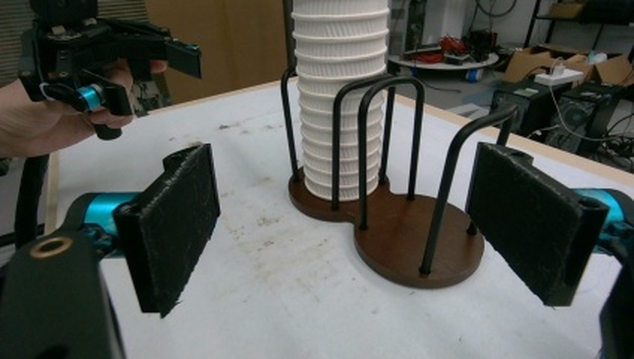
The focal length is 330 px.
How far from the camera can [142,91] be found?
82.50 inches

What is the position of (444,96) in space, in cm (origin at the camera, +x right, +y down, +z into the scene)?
(97.2, -63.2, 244.4)

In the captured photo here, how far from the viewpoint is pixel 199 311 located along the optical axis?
0.231 m

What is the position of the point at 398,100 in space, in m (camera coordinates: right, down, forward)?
(0.150, -0.144, 0.591)

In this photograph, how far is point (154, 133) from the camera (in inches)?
19.57

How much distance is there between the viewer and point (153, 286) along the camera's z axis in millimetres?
72

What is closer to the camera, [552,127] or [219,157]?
[219,157]

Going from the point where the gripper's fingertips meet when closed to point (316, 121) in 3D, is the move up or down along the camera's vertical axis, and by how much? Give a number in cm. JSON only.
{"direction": "up", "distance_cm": 5.8}

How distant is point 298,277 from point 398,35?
3070 mm

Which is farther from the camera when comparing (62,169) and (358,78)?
(62,169)

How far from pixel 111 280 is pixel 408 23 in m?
3.229

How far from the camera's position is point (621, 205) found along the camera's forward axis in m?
0.073

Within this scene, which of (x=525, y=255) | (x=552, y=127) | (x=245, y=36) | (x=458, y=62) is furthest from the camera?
(x=458, y=62)

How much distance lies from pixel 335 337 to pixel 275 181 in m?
0.197

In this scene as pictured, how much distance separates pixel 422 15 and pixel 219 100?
2.948 meters

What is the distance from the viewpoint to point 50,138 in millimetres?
314

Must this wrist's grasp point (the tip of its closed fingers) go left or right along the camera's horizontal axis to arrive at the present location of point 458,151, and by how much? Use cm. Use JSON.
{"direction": "right", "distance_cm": 7.1}

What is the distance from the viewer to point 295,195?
327 mm

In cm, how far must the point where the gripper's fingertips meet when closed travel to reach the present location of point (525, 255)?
5.5

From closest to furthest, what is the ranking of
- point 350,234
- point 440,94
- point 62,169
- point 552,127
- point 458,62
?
point 350,234
point 62,169
point 552,127
point 440,94
point 458,62

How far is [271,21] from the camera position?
5.976 feet

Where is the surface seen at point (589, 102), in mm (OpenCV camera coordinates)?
(1165, -330, 1369)

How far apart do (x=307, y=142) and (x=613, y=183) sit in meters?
0.332

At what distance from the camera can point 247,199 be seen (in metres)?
0.343

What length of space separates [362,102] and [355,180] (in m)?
0.097

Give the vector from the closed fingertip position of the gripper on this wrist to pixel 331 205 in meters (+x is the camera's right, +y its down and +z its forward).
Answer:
(0.005, 0.016, 0.192)

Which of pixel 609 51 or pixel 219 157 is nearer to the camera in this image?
pixel 219 157
